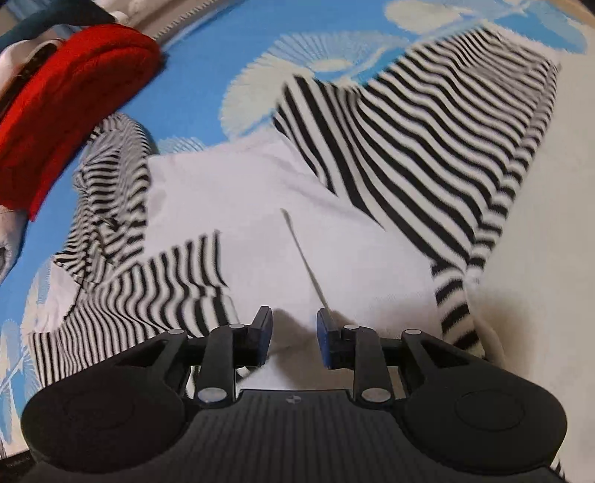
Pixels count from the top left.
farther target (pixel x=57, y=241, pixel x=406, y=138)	Pixel x=57, y=241.
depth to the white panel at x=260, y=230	21.7cm.
